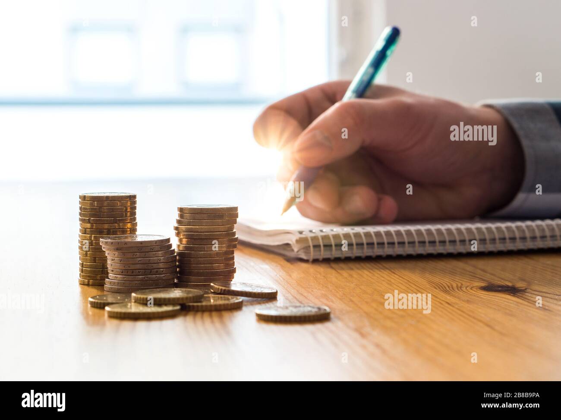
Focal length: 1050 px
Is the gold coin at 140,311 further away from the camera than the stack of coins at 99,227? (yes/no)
no
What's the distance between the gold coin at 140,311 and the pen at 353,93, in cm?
Estimated: 23.7 cm.
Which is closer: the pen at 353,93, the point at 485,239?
The point at 485,239, by the look of it.
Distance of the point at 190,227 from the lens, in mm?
I'd say 385 mm.
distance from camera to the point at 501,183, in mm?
Maybe 550 mm.
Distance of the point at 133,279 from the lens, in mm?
373 mm, roughly.
